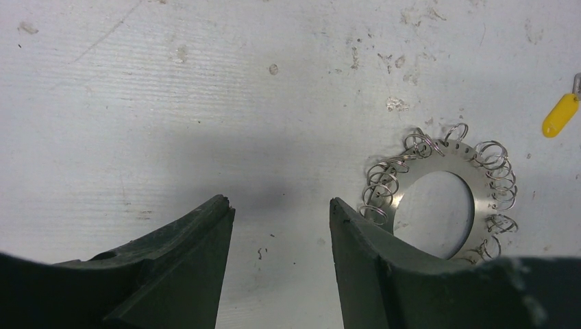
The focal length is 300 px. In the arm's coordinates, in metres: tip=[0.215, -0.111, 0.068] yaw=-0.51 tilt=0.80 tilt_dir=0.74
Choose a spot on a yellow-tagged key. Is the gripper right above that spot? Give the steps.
Yellow-tagged key: pixel (565, 109)
Going straight down, the gripper lands at: (255, 181)
Gap right in the image ≈ 0.301 m
Gap up in the image ≈ 0.056 m
Image right, in the arm's axes = (cos(yaw), sin(yaw)) = (cos(-0.51), sin(-0.51)) = (0.873, -0.488)
Image up, in the arm's axes = (-sin(yaw), cos(yaw)) = (0.488, 0.873)
Move = gap right × image right + gap up × image up = 0.301 × (0.873, -0.488) + 0.056 × (0.488, 0.873) = (0.290, -0.098) m
Goal = tip + move = (0.215, -0.111) + (0.290, -0.098) = (0.505, -0.209) m
Distance to move = √(0.290² + (-0.098)²) = 0.306 m
Lined up (within 0.02 m)? 0.306 ≥ 0.02, so no
